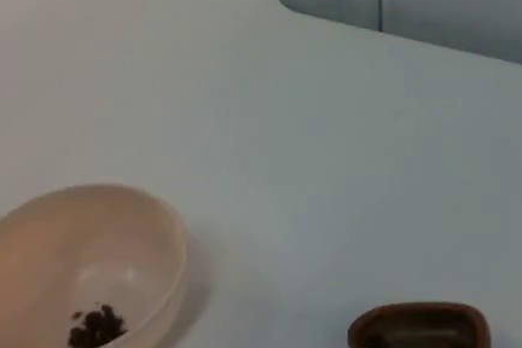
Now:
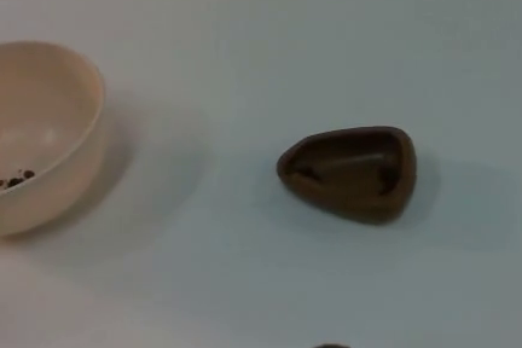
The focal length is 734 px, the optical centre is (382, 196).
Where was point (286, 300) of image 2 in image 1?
out of view
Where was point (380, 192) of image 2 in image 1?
out of view
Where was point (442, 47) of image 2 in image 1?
out of view
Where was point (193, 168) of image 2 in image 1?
[265, 321]
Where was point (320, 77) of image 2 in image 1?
[398, 228]
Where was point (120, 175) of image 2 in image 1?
[192, 323]
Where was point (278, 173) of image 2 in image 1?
[348, 341]
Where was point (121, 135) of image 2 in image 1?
[197, 276]
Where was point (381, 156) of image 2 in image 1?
[454, 333]
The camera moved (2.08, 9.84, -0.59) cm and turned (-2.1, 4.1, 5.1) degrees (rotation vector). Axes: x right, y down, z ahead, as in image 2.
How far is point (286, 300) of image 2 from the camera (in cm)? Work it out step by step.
In image 1: out of view, so can't triangulate
Depth ≈ 45.0 cm
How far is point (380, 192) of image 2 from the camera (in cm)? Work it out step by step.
In image 1: out of view, so can't triangulate
Depth ≈ 48.9 cm
